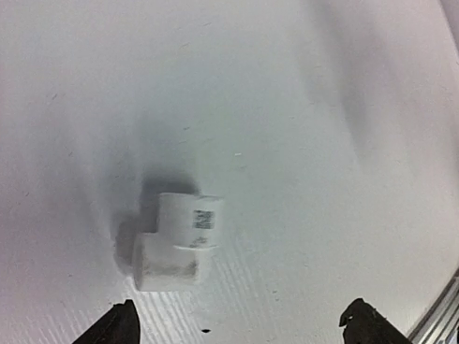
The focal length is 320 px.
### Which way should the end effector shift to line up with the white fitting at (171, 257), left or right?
left

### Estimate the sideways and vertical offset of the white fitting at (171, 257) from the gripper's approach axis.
0.038 meters left and 0.024 meters down

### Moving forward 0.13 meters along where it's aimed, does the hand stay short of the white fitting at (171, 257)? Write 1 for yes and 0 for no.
0

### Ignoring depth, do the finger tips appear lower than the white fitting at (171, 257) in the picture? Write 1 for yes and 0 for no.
1

